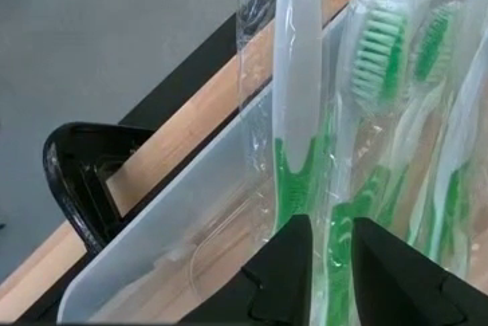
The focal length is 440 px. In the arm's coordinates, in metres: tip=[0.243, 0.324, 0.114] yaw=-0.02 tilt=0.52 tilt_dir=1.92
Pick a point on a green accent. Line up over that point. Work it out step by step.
Green accent: at (296, 183)
Going straight down, the gripper lands at: (344, 240)
Gap right in the image ≈ -0.013 m
Gap up in the image ≈ 0.018 m
Image right, in the arm's axes = (cos(yaw), sin(yaw)) = (cos(-0.02), sin(-0.02)) = (1.000, -0.020)
Image up, in the arm's axes = (-sin(yaw), cos(yaw)) = (0.020, 1.000)
Move = gap right * image right + gap up * image up = -0.013 * (1.000, -0.020) + 0.018 * (0.020, 1.000) = (-0.013, 0.018) m
New position = tip + move = (0.243, 0.324) + (-0.013, 0.018) = (0.230, 0.342) m
Distance to move = sqrt((-0.013)^2 + 0.018^2) = 0.022 m
Lined up before the move (within 0.02 m)? 0.022 >= 0.02, so no
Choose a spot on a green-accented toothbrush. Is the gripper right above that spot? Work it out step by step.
Green-accented toothbrush: at (296, 77)
Going straight down, the gripper lands at: (344, 240)
Gap right in the image ≈ -0.009 m
Gap up in the image ≈ 0.045 m
Image right, in the arm's axes = (cos(yaw), sin(yaw)) = (cos(-0.02), sin(-0.02)) = (1.000, -0.020)
Image up, in the arm's axes = (-sin(yaw), cos(yaw)) = (0.020, 1.000)
Move = gap right * image right + gap up * image up = -0.009 * (1.000, -0.020) + 0.045 * (0.020, 1.000) = (-0.008, 0.045) m
New position = tip + move = (0.243, 0.324) + (-0.008, 0.045) = (0.235, 0.369) m
Distance to move = sqrt((-0.008)^2 + 0.045^2) = 0.046 m
Lined up (within 0.02 m)? 0.046 >= 0.02, so no
